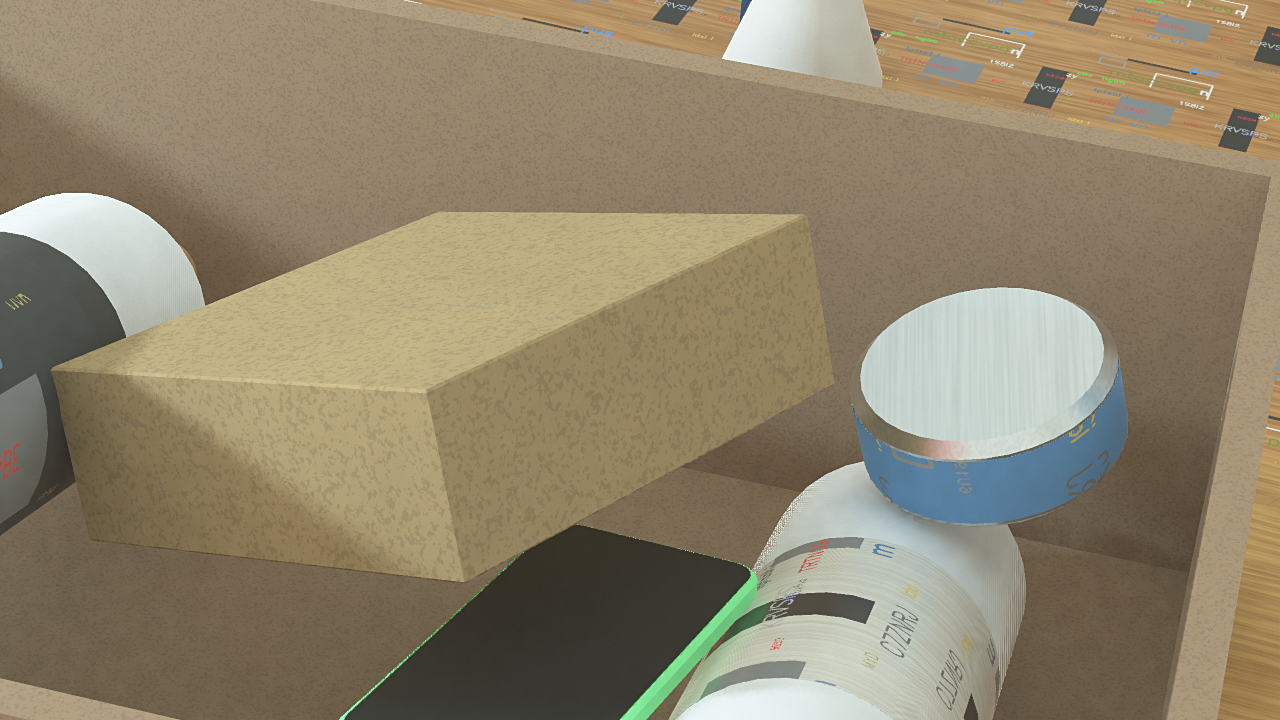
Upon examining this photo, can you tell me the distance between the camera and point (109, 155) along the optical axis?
1.141 metres

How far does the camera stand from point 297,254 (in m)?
1.142

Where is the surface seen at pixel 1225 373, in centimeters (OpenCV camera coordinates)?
(20.4, 0.5, 106.5)

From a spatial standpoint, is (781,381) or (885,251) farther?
(885,251)

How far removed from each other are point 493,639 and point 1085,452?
7.87 inches

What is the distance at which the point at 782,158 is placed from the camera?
1066mm

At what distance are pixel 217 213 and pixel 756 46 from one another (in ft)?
0.693

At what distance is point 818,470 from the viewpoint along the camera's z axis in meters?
1.132

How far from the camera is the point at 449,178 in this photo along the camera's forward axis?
1107mm

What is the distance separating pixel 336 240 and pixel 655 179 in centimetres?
13.0

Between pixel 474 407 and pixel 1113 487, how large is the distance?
354mm

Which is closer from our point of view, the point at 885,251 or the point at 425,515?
the point at 425,515

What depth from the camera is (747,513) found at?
44.35 inches

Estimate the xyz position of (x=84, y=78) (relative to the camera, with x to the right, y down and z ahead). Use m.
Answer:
(-0.204, -0.104, 1.125)

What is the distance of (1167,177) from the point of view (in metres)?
1.031

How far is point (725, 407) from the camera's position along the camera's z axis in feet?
2.971

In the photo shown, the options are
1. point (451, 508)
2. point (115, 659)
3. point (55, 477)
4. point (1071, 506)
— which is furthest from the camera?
point (1071, 506)

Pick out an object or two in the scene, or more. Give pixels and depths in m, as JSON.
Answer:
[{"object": "can", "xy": [990, 407], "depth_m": 0.943}]
